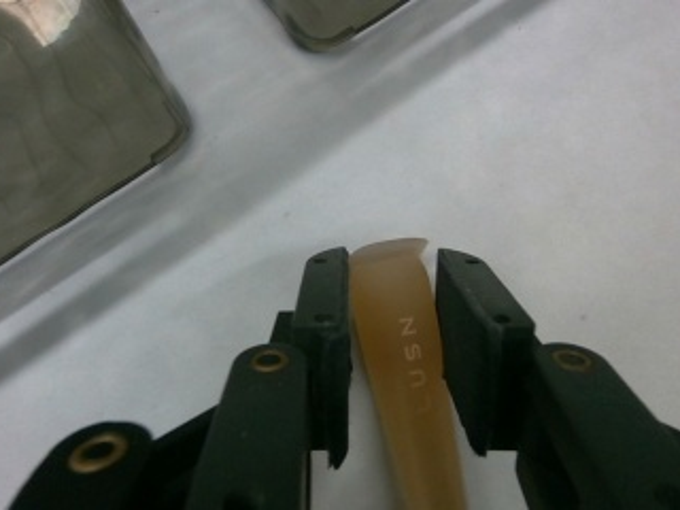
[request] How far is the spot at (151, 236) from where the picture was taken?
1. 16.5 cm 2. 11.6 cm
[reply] 2
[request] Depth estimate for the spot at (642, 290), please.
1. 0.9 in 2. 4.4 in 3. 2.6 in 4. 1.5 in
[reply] 2
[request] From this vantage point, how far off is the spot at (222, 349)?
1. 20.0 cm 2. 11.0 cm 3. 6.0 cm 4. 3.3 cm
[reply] 2
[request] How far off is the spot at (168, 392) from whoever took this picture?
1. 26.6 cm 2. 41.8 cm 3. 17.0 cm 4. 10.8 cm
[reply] 4
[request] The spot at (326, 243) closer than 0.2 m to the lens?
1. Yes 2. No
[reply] 1
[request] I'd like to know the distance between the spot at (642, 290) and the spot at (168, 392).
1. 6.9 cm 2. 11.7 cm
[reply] 2
